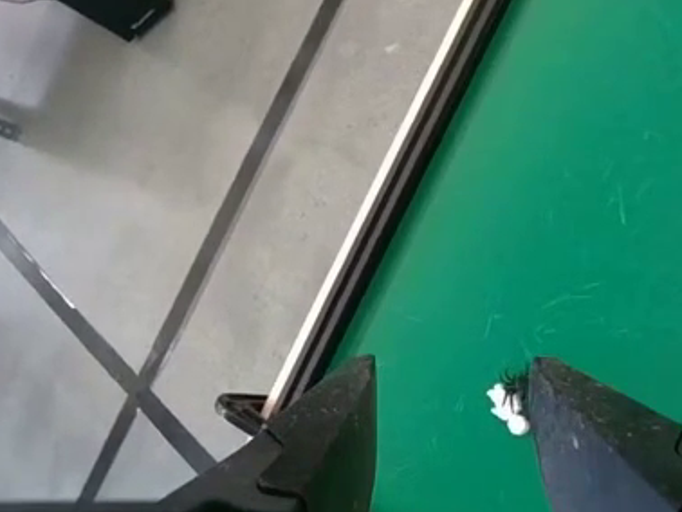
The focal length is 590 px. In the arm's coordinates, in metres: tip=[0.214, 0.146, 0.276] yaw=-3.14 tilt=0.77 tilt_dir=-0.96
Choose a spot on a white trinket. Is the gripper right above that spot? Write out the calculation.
White trinket: at (507, 406)
Going straight down, the gripper lands at: (649, 418)
Offset right in the picture ~ -0.085 m
Offset up in the picture ~ 0.009 m
Picture right, in the arm's axes = (cos(yaw), sin(yaw)) = (cos(-3.14), sin(-3.14)) = (-1.000, -0.002)
Picture up, in the arm's axes = (-sin(yaw), cos(yaw)) = (0.002, -1.000)
Move = offset right * picture right + offset up * picture up = -0.085 * (-1.000, -0.002) + 0.009 * (0.002, -1.000) = (0.085, -0.009) m
Target = tip + move = (0.214, 0.146) + (0.085, -0.009) = (0.299, 0.137) m
Length of the move = sqrt(0.085**2 + (-0.009)**2) = 0.085 m
Lined up (within 0.02 m)? 0.085 >= 0.02, so no
